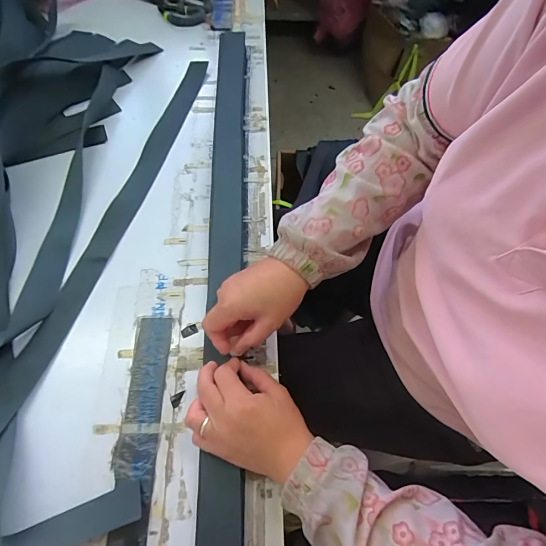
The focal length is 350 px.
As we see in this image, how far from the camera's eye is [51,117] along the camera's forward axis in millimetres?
570

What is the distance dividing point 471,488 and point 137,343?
21.91 inches

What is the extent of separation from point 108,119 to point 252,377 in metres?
0.487

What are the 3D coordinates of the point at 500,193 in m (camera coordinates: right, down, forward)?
(0.152, -0.053, 0.236)

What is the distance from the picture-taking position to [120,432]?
0.387 m

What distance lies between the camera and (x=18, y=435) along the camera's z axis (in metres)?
0.379

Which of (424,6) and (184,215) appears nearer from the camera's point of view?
(184,215)

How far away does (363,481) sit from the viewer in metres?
0.300

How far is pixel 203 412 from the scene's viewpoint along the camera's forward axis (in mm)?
347

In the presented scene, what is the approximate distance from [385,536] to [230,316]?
221 mm

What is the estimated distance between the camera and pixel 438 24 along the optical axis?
1265mm

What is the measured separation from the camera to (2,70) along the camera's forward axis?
52.0 cm

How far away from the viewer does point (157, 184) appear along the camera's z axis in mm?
530

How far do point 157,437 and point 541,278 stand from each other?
14.95 inches

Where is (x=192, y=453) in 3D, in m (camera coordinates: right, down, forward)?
(-0.086, 0.193, 0.379)

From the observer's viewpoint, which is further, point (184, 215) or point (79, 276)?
point (184, 215)

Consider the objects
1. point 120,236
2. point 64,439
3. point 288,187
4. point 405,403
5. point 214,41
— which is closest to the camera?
point 64,439

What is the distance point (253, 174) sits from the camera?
1.794 feet

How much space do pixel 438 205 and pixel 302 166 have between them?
94.1cm

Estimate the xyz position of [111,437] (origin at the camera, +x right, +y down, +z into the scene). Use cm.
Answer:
(-17.9, 18.3, 39.4)

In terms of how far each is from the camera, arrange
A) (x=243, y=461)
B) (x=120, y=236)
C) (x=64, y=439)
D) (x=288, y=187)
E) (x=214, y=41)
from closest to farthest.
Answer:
1. (x=243, y=461)
2. (x=64, y=439)
3. (x=120, y=236)
4. (x=214, y=41)
5. (x=288, y=187)

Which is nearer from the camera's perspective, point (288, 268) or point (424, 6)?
point (288, 268)

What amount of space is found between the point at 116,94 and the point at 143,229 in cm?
28.6
